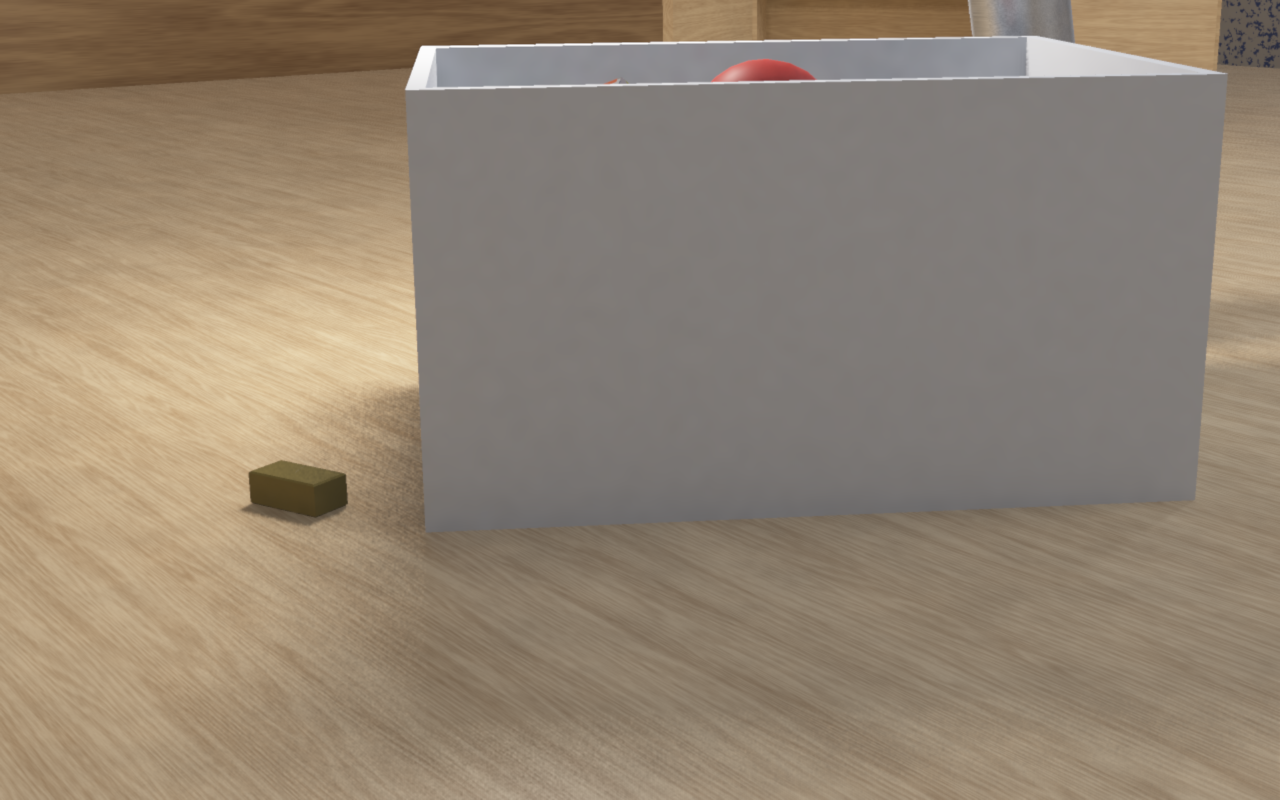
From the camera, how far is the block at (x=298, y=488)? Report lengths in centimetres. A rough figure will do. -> The depth is 90 cm.
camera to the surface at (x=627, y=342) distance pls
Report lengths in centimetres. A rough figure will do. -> Around 86 cm.
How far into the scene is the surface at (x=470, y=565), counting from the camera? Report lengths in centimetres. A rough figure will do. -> It's about 83 cm away.
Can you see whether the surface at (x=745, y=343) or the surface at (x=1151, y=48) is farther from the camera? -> The surface at (x=1151, y=48) is farther.
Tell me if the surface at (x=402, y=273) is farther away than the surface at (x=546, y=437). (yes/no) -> yes
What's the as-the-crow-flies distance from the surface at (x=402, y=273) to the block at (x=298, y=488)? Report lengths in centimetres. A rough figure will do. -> Estimated: 65 cm.
